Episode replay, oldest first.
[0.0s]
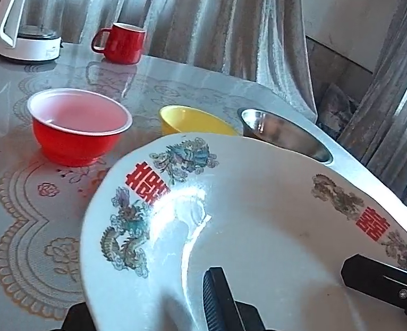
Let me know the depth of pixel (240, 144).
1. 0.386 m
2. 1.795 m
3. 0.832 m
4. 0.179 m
4
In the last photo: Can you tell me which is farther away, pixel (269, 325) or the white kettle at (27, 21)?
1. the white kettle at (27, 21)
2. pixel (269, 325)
1
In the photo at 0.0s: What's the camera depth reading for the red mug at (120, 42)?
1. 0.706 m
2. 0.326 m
1
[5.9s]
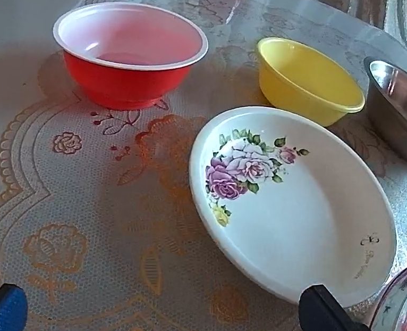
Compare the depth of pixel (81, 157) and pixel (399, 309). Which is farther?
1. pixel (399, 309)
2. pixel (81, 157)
2
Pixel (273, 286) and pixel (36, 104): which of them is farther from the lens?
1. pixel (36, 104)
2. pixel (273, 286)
1
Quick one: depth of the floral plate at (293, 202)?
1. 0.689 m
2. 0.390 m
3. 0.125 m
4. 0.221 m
4
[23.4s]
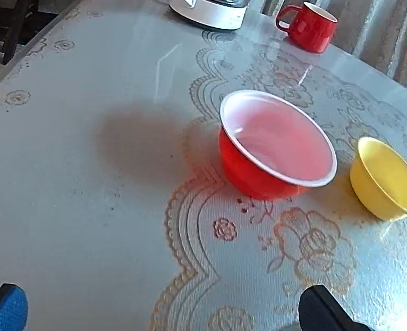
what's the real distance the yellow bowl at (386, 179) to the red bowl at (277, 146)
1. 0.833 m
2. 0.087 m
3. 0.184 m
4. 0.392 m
3
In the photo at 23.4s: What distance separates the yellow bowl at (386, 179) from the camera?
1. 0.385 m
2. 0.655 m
1
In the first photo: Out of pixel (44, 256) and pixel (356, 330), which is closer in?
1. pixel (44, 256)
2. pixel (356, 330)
2
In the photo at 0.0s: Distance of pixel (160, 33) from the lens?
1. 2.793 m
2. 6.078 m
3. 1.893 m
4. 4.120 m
3
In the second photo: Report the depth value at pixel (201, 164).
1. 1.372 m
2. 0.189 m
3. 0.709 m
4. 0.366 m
2
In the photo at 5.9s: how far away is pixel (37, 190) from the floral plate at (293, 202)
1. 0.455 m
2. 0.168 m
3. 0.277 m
2
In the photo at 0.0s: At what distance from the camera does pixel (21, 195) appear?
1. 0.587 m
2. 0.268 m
2
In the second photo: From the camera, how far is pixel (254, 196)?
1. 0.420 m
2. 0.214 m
2
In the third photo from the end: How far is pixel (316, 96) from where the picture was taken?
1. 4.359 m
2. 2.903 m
2
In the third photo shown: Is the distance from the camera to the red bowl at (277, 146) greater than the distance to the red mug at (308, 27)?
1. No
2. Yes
1
